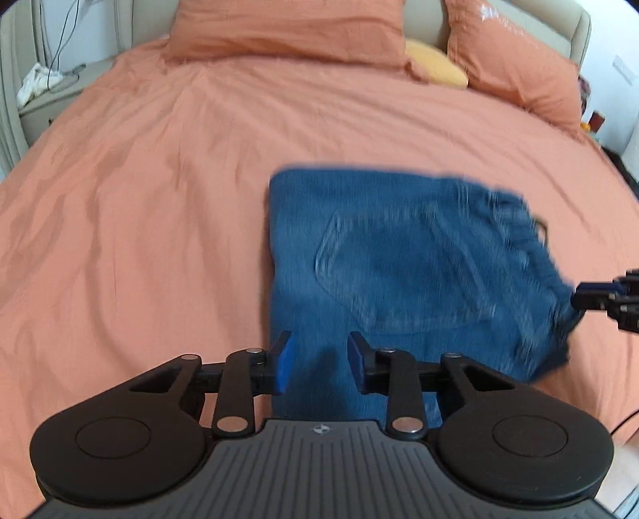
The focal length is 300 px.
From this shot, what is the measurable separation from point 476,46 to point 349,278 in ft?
3.108

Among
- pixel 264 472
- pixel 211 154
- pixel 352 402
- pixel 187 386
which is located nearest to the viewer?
pixel 264 472

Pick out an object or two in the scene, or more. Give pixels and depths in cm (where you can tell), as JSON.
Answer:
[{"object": "orange bedsheet", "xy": [159, 199], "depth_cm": 22.3}, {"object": "yellow cushion", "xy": [435, 64]}, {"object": "nightstand", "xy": [46, 98]}]

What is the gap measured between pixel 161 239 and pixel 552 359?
0.938ft

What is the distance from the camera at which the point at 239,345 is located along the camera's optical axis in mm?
161

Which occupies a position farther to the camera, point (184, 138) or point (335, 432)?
point (184, 138)

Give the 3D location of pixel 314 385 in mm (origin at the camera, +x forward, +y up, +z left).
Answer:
(137, -55, 6)

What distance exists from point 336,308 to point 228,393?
0.307 ft

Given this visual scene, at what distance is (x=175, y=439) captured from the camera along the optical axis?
0.170ft

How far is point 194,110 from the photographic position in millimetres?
329

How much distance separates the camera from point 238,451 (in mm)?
52

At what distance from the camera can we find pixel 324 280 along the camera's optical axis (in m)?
0.171

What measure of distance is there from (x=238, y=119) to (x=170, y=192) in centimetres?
14.2

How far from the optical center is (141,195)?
0.222 metres

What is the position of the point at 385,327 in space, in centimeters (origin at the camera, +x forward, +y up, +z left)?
(15.6, -3.0, -3.2)

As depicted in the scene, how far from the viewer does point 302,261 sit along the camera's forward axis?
17.8cm

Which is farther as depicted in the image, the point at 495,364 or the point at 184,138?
the point at 184,138

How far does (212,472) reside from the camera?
4.5cm
